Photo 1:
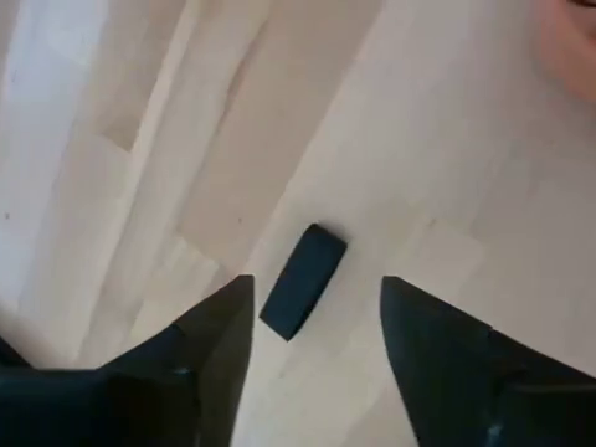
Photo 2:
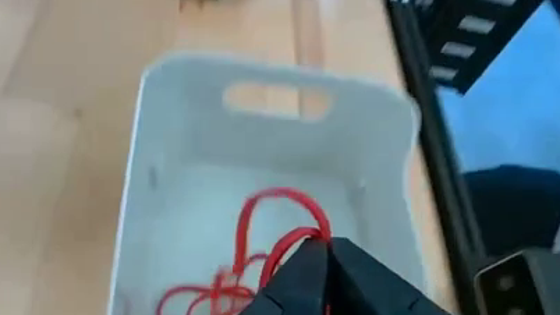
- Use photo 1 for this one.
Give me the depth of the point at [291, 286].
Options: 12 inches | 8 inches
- 8 inches
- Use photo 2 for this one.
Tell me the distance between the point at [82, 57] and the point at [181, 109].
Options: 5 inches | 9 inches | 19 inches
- 5 inches
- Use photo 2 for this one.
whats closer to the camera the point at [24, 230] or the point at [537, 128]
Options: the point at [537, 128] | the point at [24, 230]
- the point at [24, 230]
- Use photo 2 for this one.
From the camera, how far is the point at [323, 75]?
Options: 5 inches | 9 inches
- 9 inches
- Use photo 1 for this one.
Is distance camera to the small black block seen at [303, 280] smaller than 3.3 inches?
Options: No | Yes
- No
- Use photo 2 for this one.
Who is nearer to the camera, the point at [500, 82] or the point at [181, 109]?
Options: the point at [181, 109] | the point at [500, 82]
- the point at [181, 109]
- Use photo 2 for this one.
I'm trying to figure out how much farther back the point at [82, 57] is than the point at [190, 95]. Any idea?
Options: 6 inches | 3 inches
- 3 inches
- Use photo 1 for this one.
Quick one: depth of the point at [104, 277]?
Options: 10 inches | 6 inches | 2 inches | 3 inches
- 10 inches
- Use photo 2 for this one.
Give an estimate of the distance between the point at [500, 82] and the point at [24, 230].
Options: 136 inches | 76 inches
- 76 inches
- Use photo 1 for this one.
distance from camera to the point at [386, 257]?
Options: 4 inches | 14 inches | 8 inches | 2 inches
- 8 inches
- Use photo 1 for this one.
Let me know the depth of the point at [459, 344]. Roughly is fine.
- 3 inches
